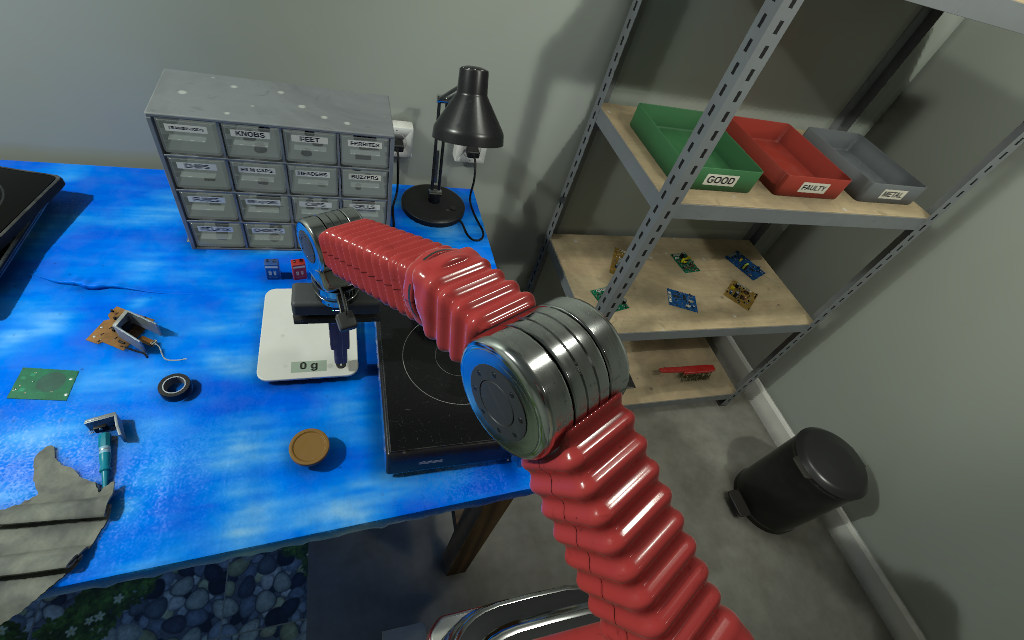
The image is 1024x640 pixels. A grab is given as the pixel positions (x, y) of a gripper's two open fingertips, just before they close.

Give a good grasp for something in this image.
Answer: [[284, 459], [336, 445]]

